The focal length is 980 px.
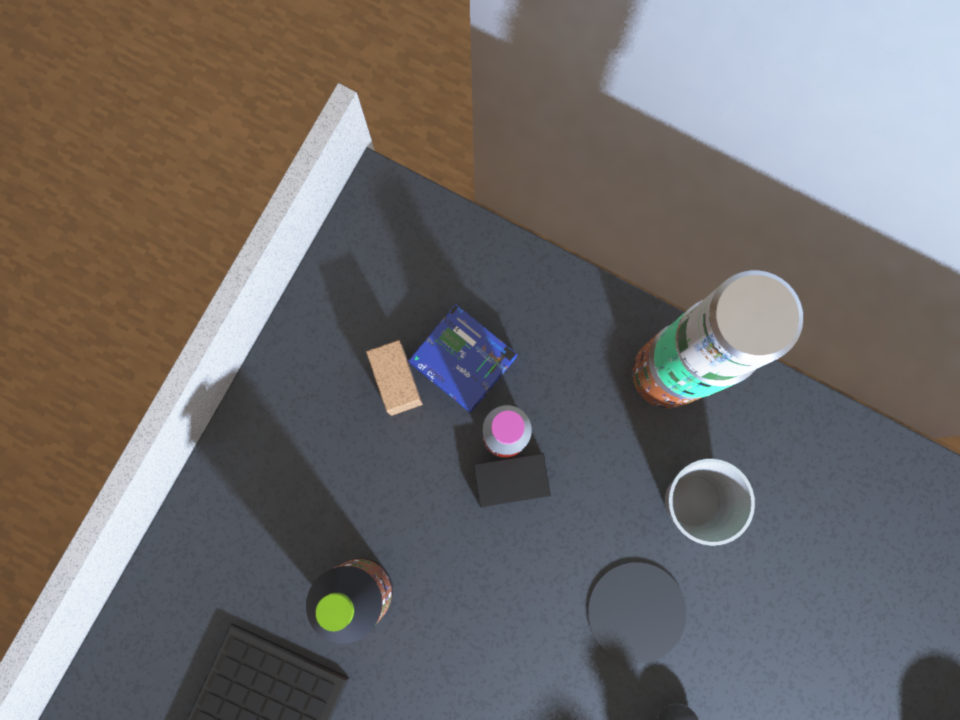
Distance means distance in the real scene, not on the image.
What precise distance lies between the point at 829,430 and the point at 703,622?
0.24 metres

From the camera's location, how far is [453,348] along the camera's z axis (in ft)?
3.30

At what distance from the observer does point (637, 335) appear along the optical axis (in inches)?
40.70

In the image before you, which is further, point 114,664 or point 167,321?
point 167,321

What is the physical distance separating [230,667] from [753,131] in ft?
2.70

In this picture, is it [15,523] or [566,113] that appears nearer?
[566,113]

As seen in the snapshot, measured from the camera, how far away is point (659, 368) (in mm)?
898

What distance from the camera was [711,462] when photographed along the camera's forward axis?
0.93 metres

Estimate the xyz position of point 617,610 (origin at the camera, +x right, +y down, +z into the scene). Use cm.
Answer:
(13.9, 25.2, 99.2)

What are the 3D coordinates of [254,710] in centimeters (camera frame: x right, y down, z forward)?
(-22.1, 34.4, 96.7)

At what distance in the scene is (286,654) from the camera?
977 mm

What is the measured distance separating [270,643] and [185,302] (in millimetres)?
1157

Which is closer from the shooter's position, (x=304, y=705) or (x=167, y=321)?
(x=304, y=705)

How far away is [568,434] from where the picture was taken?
1.02 meters

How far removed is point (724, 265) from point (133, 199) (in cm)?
119.7

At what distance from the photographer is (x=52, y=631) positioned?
0.90 meters

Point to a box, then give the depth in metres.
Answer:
[512,480], 0.988 metres

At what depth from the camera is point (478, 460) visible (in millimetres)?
1016
